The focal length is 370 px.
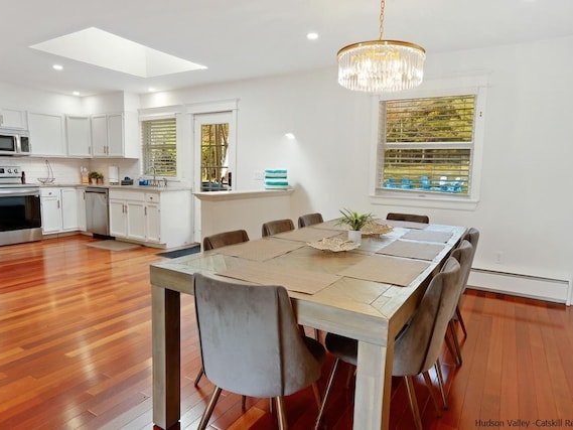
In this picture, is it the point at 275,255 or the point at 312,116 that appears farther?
the point at 312,116

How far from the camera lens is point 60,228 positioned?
6.41 meters

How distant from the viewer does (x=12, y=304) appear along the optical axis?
10.8 ft

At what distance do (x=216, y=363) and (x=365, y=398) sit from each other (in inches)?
23.3

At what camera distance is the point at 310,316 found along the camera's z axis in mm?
1389

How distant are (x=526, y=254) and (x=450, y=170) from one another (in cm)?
114

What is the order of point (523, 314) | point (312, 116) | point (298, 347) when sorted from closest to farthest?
point (298, 347) → point (523, 314) → point (312, 116)

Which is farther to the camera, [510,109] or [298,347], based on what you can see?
[510,109]

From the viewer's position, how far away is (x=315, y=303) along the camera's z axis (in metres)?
1.37

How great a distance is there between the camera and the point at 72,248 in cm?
567

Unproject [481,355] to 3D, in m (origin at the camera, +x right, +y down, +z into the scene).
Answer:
(1.34, 0.97, 2.55)

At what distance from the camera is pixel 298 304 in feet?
4.61

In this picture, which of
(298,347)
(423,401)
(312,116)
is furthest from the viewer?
(312,116)

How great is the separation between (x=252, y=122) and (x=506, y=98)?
3.15 meters

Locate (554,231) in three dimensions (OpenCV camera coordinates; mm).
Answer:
(2622, 158, 3624)

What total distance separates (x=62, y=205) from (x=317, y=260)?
19.5 feet

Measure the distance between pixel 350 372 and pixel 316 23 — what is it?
112 inches

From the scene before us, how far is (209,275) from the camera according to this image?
1665 mm

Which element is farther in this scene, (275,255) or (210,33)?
(210,33)

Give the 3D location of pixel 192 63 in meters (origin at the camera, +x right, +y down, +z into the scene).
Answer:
(-1.22, -1.97, 4.87)

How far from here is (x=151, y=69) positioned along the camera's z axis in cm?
530

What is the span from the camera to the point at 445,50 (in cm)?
394

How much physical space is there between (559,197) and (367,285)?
3.06 m
